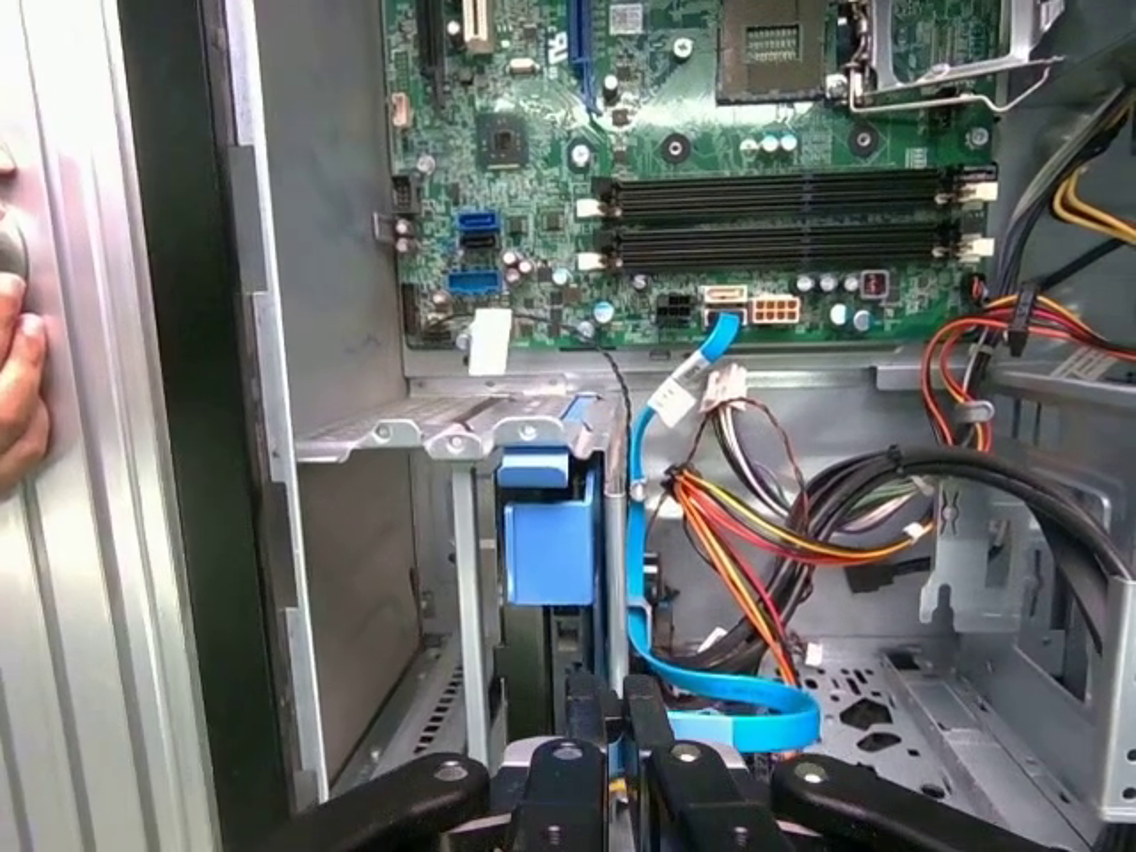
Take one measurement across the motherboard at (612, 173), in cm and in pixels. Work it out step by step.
True size ~ 23.8 cm
Endpoints: (394, 173), (994, 173)
Size in the image = 994 - 394 = 600 px
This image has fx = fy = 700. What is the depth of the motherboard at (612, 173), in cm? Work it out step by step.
Distance from the camera = focal length * true size / size in the image = 700 * 23.8 / 600 = 27.8 cm
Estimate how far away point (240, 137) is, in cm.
15.4
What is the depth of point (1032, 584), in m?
0.307
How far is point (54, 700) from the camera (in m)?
0.380
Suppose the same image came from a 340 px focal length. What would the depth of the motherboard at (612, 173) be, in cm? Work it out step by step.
Distance from the camera = focal length * true size / size in the image = 340 * 23.8 / 600 = 13.5 cm
